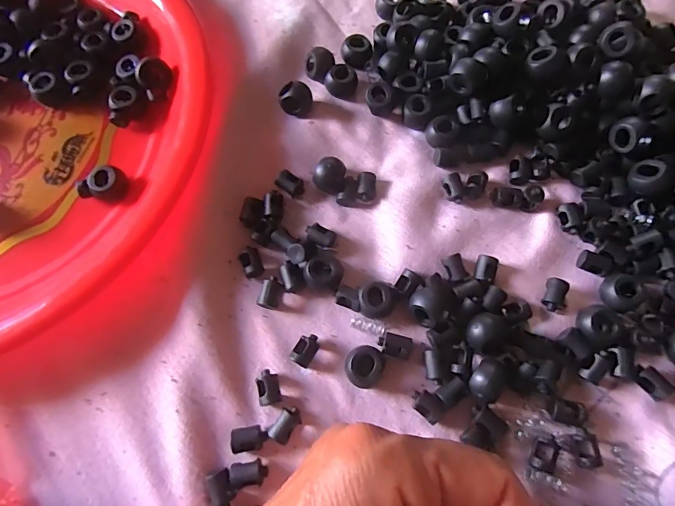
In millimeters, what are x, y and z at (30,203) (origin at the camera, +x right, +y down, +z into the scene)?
(-158, -26, 228)

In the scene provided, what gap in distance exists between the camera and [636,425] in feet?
0.632

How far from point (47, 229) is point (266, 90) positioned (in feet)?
0.439

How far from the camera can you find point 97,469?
193 millimetres

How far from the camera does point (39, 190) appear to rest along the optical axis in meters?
0.230

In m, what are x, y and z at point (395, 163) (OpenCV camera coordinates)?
(0.031, -0.048, 0.232)

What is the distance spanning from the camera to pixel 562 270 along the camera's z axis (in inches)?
8.43

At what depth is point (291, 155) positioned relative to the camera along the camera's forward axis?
23.6 cm

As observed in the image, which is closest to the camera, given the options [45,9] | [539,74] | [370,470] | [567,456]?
[370,470]

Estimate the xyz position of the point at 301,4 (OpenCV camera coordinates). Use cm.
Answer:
(-2.2, -15.1, 26.2)

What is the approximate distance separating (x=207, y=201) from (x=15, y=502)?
148 millimetres

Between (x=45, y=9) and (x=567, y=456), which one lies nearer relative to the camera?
(x=567, y=456)

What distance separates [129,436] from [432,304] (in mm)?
143

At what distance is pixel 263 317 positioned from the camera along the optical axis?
212mm

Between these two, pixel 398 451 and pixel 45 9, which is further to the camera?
pixel 45 9

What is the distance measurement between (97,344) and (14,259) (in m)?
0.068

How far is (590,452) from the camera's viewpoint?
0.609 feet

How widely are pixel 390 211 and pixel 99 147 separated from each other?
0.160 meters

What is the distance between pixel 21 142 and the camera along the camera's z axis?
0.778 ft

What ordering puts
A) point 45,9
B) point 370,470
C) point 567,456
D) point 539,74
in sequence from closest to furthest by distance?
1. point 370,470
2. point 567,456
3. point 539,74
4. point 45,9

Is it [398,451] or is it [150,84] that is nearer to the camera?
[398,451]

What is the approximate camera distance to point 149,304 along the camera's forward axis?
20.6 centimetres

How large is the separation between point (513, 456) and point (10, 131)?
29.8 cm
